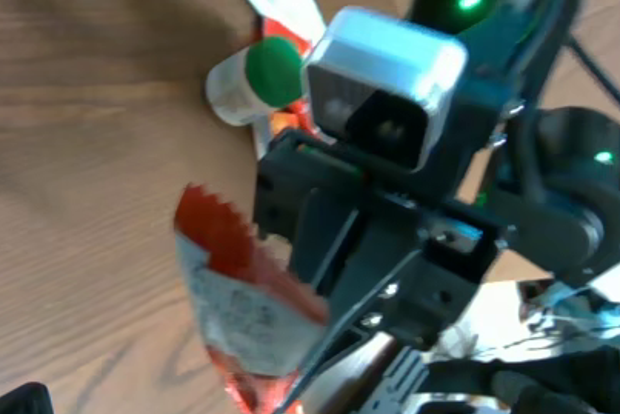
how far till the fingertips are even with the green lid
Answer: 0.422 metres
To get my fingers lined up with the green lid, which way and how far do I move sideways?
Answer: 0.006 metres to the left
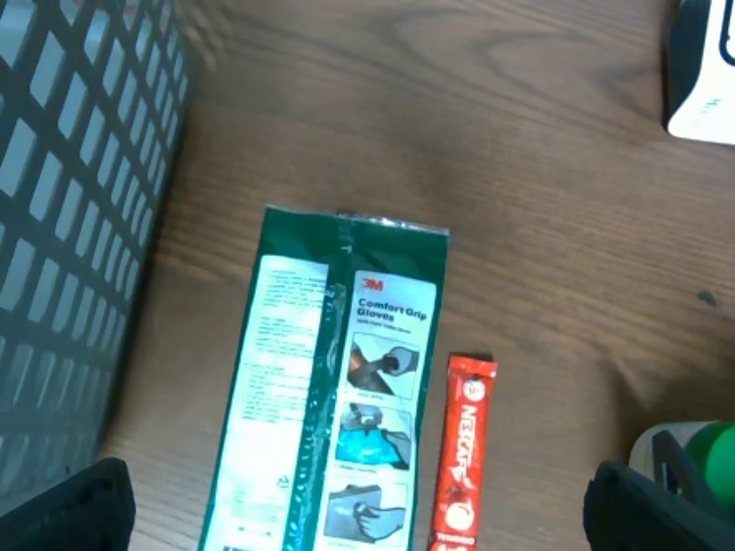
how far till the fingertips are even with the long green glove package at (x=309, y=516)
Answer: 0.176 metres
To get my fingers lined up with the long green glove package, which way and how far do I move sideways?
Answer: 0.029 metres to the left
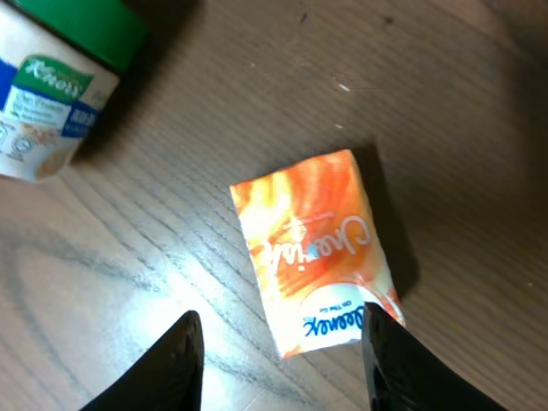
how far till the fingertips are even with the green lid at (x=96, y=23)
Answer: 0.082 metres
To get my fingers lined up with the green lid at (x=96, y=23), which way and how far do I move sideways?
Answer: 0.068 metres to the left
